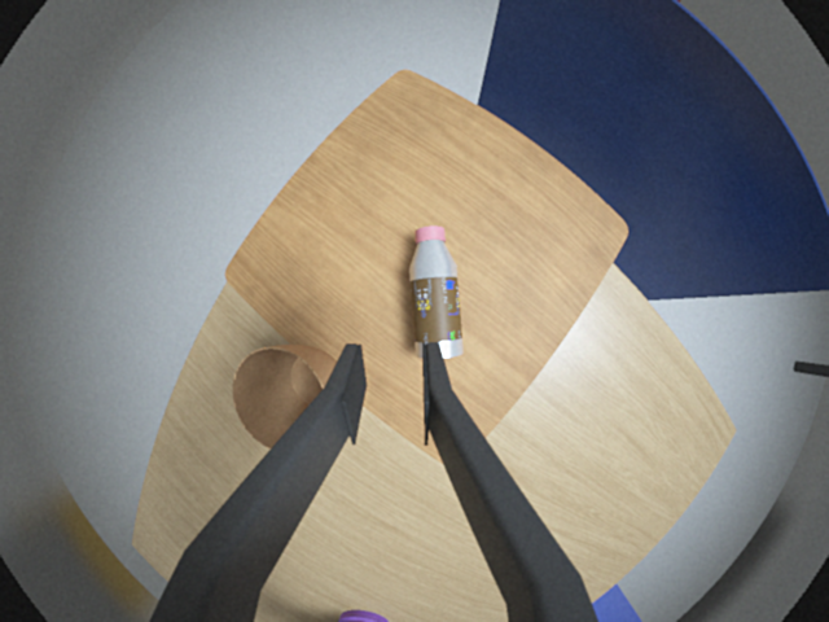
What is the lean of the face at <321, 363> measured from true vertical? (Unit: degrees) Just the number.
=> 4
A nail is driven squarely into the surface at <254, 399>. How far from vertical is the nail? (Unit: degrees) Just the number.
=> 86
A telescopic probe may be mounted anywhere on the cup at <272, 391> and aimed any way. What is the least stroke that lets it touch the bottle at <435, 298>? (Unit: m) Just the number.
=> 0.075
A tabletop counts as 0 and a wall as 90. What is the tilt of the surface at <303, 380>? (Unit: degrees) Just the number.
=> 0
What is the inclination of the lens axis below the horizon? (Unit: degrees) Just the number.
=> 87
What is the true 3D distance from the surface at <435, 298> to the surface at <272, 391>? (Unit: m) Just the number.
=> 0.195
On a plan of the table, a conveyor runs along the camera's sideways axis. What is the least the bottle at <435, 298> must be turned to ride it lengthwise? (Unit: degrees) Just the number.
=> 85
